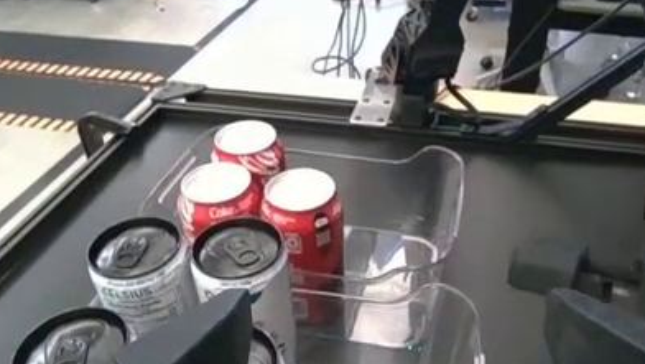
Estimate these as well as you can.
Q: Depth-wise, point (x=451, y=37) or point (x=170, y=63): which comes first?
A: point (x=451, y=37)
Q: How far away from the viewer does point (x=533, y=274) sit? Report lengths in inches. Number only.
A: 11.9
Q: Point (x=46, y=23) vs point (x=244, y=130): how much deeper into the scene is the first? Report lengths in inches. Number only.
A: 140.7
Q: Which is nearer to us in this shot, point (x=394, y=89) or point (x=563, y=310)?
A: point (x=563, y=310)
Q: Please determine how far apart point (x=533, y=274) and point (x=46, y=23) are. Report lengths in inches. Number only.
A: 176.3
